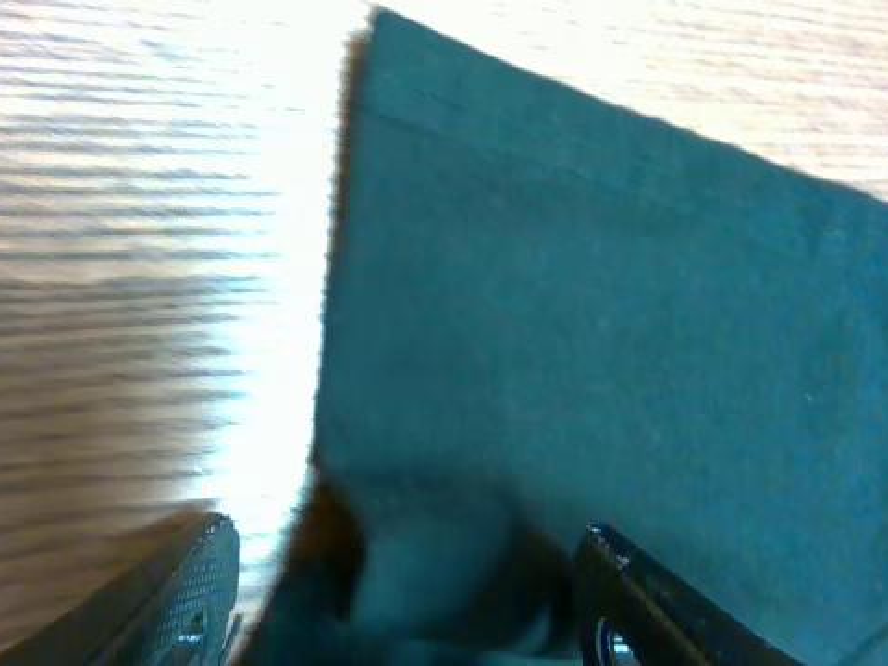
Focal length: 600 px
> how far up or down should you move the gripper, in its own frame, to line up on the black clothes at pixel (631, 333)? In cm, please. Format: JSON Positive means down.
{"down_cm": -1.4}
> From the wrist camera, does the black clothes show up left or right of the gripper? Format: JSON
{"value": "right"}
> depth from camera for the black clothes
In cm, please. Format: JSON
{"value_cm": 13.2}
